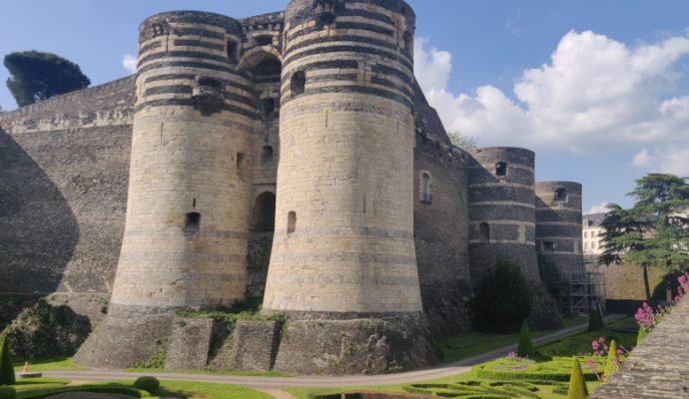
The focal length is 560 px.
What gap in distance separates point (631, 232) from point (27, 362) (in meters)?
38.2

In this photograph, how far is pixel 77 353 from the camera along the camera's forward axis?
79.9 feet

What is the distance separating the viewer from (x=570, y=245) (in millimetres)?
43156

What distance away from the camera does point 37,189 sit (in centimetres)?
3066

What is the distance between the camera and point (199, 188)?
78.2 feet

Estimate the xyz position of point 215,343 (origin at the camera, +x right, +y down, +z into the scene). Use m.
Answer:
(-4.95, 5.52, 21.53)

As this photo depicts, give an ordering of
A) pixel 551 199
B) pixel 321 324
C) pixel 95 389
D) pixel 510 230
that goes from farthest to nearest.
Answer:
pixel 551 199, pixel 510 230, pixel 321 324, pixel 95 389

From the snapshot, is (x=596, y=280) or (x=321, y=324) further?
(x=596, y=280)

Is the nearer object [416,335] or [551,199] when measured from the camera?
[416,335]

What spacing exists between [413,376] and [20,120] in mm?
26506

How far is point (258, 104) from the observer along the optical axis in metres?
26.4

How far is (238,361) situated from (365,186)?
800 cm

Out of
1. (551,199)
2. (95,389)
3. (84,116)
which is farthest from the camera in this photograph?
(551,199)

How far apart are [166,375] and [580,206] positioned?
35548 millimetres

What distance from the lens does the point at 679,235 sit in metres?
37.2

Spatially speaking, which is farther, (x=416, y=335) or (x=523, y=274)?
(x=523, y=274)

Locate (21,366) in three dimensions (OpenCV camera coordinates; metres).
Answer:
(-14.10, 7.30, 24.55)

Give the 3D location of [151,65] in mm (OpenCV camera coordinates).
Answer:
(-8589, -5970, 25000)

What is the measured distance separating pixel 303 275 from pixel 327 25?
32.3ft

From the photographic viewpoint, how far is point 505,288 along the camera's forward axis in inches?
1271

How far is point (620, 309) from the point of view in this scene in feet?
147

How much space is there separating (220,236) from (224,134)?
179 inches

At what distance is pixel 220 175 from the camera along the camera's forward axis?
24.4 metres
